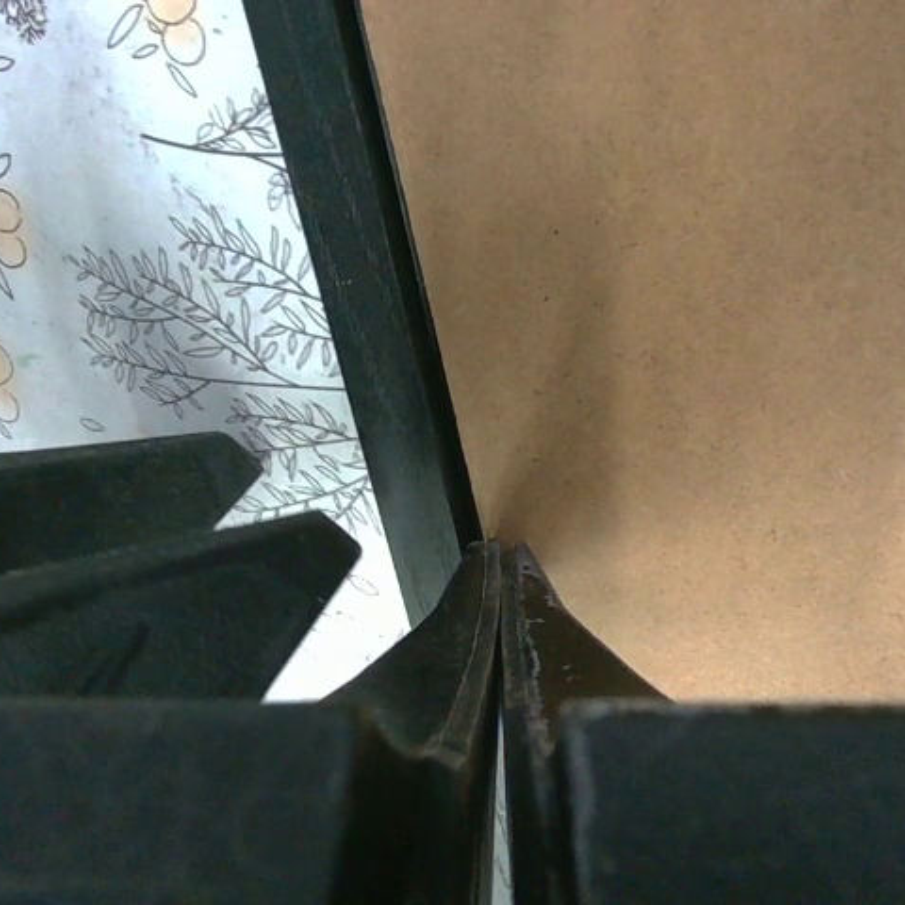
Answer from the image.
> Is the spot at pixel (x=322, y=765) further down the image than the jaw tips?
yes
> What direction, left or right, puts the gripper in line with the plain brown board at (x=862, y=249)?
right
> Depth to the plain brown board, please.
about 11.7 centimeters
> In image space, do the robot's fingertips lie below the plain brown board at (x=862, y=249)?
yes
